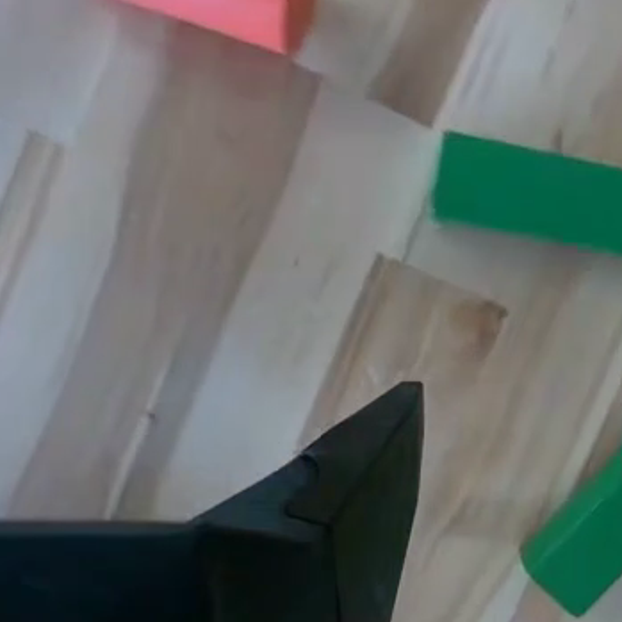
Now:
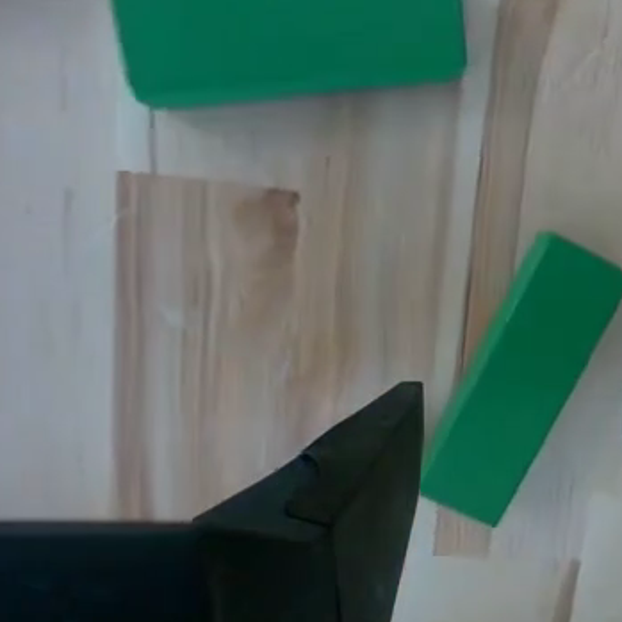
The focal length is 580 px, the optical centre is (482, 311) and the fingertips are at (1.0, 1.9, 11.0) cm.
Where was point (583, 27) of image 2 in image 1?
out of view
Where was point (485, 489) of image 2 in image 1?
[580, 584]
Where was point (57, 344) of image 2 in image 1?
[276, 372]
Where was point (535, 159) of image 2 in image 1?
out of view
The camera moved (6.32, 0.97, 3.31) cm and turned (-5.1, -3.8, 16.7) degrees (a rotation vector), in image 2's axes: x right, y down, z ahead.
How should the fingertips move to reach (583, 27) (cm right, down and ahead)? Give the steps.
Match in image 1: out of view, so can't triangulate
Estimated depth ≈ 14.6 cm
Right of the camera = (x - centre x) · depth / focal length = (583 - 482) · 14.6 / 580 = 2.5 cm
Down from the camera = (y - centre y) · depth / focal length = (27 - 311) · 14.6 / 580 = -7.1 cm
From the fingertips = (right, down, depth) - fingertips = (2.5, -7.1, 14.6) - (1.0, 1.9, 11.0) = (1.5, -9.0, 3.6) cm
Between the fingers? no
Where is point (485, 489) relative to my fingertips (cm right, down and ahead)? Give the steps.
Match in image 1: (580, 584)
Lens distortion: small
Without the rotation = (580, 584) rotated by (5.1, 3.8, -16.7) degrees = (682, 484)
Disparity in x = 682 - 485 = 197 px
Pixels from centre = 682 - 482 = 200 px
Depth = (focal length · move right - pixels from centre · move ahead) / disparity = (580 · 6.32 - 200 · 3.31) / 197 = (3665.6 - 662) / 197 = 3003.6 / 197 = 15.2 cm
Right of the camera = (x - centre x) · depth / focal length = (485 - 482) · 15.2 / 580 = 0.1 cm
Down from the camera = (y - centre y) · depth / focal length = (489 - 311) · 15.2 / 580 = 4.7 cm
From the fingertips = (right, down, depth) - fingertips = (0.1, 4.7, 15.2) - (1.0, 1.9, 11.0) = (-0.9, 2.8, 4.2) cm
Between the fingers? no
